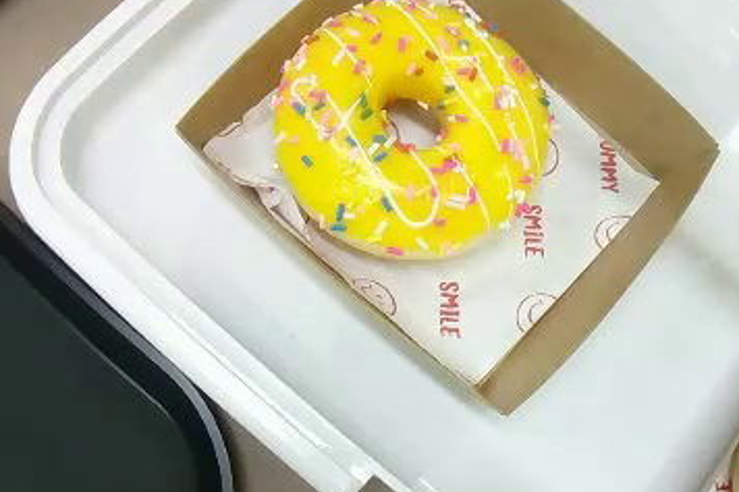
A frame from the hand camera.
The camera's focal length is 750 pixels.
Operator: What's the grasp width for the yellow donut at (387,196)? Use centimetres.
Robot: 8.8 centimetres
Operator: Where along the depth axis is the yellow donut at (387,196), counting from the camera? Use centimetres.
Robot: 23.0 centimetres
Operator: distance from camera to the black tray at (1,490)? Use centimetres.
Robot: 23.1 centimetres
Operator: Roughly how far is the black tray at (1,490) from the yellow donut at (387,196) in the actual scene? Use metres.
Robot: 0.171 metres
